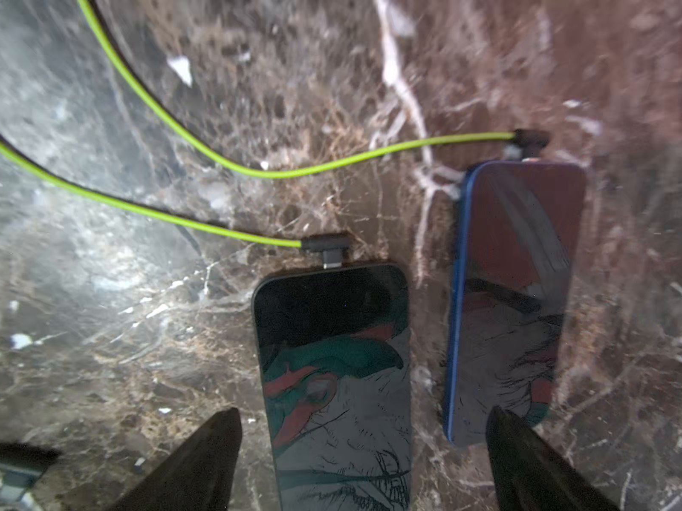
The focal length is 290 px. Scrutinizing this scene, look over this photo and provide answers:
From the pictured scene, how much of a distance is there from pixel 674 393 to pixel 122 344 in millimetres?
374

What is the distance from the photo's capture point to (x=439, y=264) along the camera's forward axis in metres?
0.142

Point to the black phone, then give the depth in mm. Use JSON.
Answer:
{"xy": [336, 353], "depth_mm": 136}

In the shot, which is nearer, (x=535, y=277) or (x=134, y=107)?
(x=134, y=107)

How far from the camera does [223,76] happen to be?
0.108m

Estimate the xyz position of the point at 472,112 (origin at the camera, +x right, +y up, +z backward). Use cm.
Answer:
(6.0, 6.0, -12.8)

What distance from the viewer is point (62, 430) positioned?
0.125m

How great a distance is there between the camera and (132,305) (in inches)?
4.70

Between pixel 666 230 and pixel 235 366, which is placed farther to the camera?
pixel 666 230

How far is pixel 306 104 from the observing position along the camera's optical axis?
0.114 metres

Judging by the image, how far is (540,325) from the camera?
0.154 m

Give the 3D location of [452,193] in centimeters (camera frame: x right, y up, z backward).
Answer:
(5.4, 2.7, -13.4)

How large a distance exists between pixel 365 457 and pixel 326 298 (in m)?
0.092

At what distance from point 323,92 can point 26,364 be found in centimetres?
15.0

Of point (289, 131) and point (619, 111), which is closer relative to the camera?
point (289, 131)

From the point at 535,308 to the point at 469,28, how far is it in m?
0.132

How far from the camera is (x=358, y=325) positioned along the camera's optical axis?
0.443 ft

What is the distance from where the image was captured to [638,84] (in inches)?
5.51
